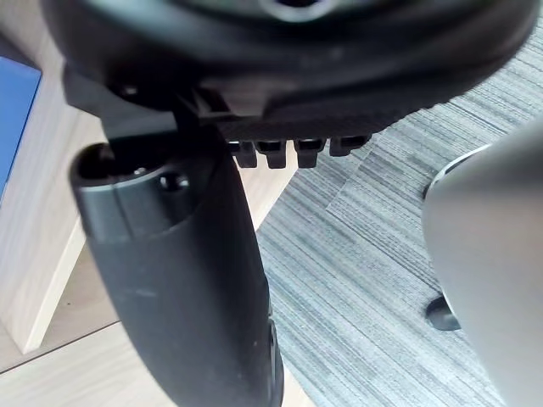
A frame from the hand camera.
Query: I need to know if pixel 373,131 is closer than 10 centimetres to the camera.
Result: yep
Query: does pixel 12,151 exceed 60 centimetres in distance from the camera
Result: nope
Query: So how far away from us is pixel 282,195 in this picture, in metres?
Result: about 0.666 metres
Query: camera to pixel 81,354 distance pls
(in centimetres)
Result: about 35.7 centimetres
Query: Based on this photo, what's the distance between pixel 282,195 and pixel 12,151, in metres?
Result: about 0.499 metres
